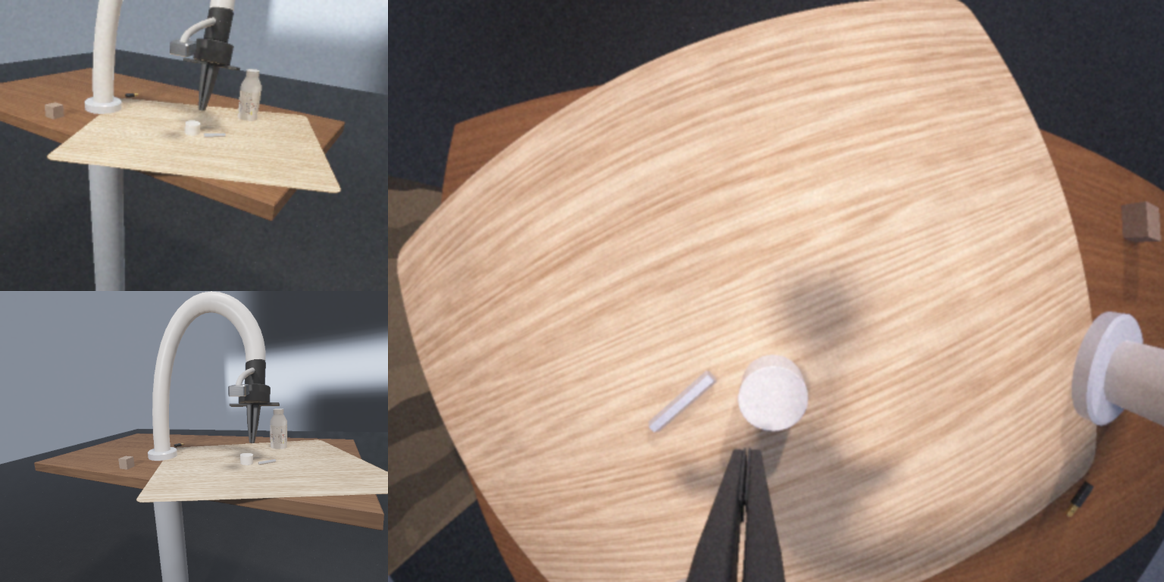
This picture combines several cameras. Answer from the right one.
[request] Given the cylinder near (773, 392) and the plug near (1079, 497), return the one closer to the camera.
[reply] The cylinder.
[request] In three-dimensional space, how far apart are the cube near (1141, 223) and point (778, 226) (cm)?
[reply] 29.0 cm.
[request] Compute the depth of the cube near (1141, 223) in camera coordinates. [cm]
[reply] 15.7 cm.
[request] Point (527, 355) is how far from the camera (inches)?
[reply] 6.8 in.
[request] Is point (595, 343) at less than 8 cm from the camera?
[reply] No.
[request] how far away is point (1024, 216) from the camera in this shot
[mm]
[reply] 175 mm.
